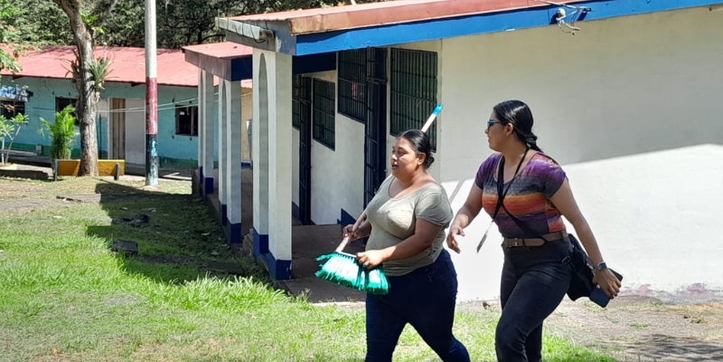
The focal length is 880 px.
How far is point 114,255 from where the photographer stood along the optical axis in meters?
9.81

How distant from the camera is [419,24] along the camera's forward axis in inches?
289

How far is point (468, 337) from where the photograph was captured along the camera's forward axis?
21.3 ft

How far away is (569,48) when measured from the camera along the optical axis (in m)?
8.06

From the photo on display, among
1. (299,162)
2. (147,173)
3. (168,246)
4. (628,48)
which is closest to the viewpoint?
(628,48)

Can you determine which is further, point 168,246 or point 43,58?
point 43,58

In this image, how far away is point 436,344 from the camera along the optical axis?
4480mm

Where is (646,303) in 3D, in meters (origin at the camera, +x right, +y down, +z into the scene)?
(2.74, 1.18, 8.45)

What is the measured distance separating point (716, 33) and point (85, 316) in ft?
20.2

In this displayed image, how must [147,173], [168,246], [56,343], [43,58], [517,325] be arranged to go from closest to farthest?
[517,325] < [56,343] < [168,246] < [147,173] < [43,58]

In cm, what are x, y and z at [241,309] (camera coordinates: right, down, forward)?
(-101, 108, 744)

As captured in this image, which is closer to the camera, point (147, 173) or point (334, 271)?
point (334, 271)

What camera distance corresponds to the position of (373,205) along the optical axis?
4551 millimetres

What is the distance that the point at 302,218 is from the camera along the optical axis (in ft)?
49.0

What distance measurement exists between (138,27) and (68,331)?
2715 cm

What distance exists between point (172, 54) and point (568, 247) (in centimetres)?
2446

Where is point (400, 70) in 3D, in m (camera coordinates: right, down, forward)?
(0.42, -1.19, 9.44)

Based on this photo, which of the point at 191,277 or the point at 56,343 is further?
the point at 191,277

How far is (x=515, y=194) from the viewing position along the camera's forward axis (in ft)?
14.3

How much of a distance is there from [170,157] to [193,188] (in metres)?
7.75

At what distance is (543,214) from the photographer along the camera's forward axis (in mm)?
4363

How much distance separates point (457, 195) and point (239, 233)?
5297mm

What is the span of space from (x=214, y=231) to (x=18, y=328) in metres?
7.58
